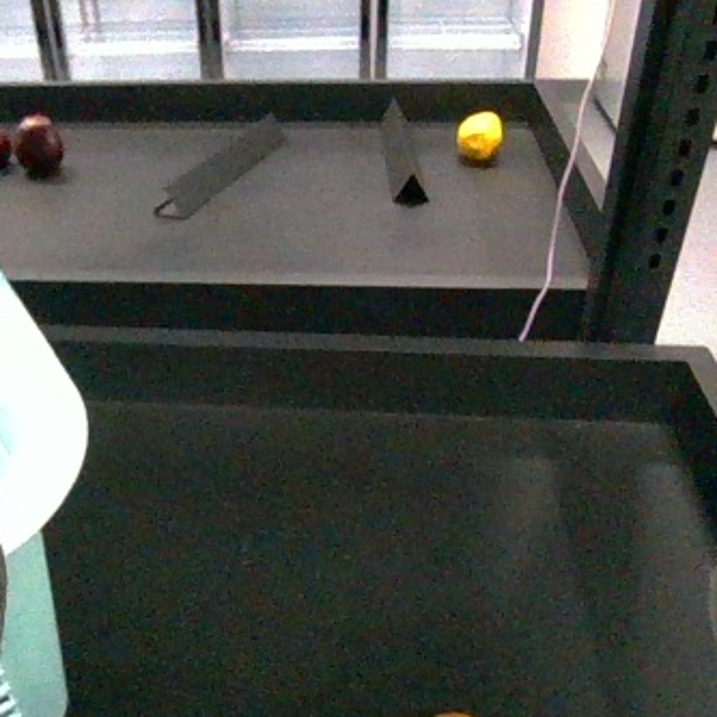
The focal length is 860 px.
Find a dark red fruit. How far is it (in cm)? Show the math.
Position in the image: (39, 149)
Endpoints: (39, 115), (39, 177)
Span in the image = 177 − 115 = 62 px
True span ≈ 9.7 cm
Distance = focal length × true span / span in the image = 860 × 9.7 / 62 = 134.5 cm
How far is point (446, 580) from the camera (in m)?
0.639
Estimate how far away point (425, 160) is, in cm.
132.9
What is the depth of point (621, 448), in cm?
75.7
